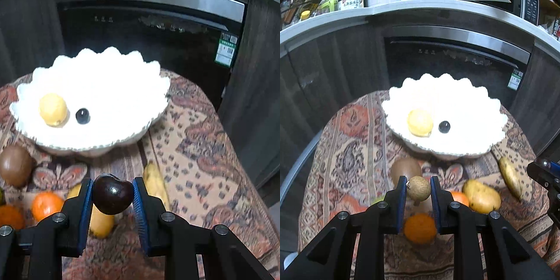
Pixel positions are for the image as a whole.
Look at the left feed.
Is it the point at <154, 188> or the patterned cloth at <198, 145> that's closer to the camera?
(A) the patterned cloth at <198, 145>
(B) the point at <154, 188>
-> B
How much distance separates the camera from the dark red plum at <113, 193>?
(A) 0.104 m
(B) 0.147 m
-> A
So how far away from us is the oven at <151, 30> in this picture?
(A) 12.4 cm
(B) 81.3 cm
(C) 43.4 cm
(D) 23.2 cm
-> C
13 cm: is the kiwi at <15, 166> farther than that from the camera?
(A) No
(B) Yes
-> B
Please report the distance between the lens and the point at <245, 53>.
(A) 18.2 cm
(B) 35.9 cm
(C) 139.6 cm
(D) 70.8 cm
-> B
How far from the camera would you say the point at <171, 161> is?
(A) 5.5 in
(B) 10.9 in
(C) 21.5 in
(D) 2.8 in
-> B
